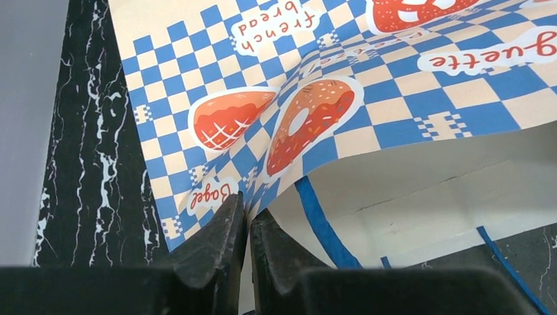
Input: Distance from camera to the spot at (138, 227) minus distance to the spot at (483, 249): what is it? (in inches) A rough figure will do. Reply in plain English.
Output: Taking the spot at (483, 249) as the reference, the spot at (138, 227) is farther away by 3 in.
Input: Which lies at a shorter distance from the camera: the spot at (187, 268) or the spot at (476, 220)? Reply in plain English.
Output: Between the spot at (187, 268) and the spot at (476, 220), the one closer to the camera is the spot at (187, 268).
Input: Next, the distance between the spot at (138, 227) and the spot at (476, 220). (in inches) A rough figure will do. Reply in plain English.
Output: The direct distance between the spot at (138, 227) and the spot at (476, 220) works out to 12 in.
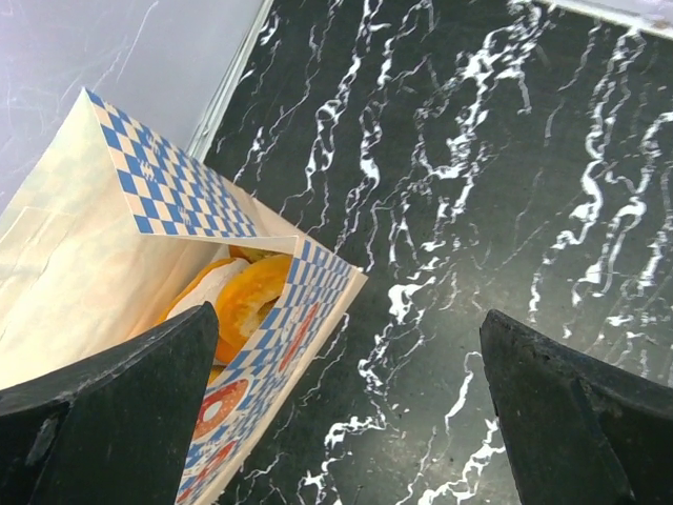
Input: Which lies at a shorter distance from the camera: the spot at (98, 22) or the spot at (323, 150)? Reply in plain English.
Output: Between the spot at (98, 22) and the spot at (323, 150), the one closer to the camera is the spot at (98, 22).
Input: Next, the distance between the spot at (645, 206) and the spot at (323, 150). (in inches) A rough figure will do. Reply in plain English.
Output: The direct distance between the spot at (645, 206) and the spot at (323, 150) works out to 13 in.
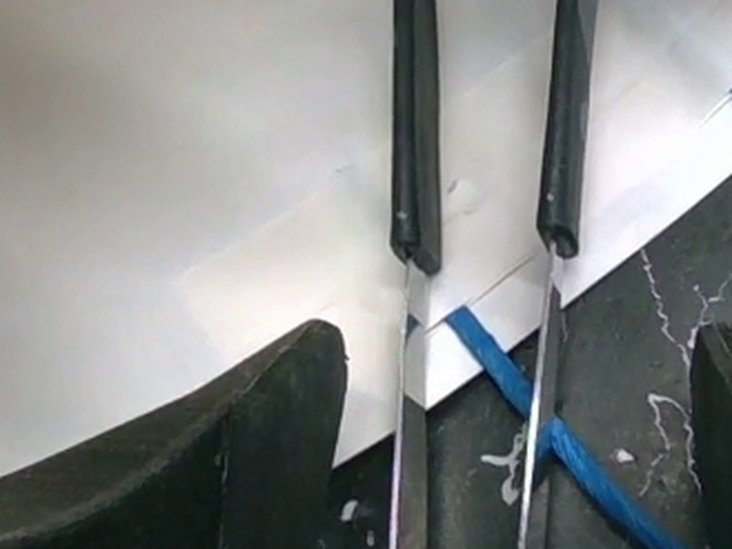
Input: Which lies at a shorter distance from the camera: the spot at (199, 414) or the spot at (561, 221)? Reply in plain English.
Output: Between the spot at (199, 414) and the spot at (561, 221), the one closer to the camera is the spot at (199, 414).
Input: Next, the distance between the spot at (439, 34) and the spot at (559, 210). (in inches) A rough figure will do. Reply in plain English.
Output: The direct distance between the spot at (439, 34) and the spot at (559, 210) works out to 2 in.
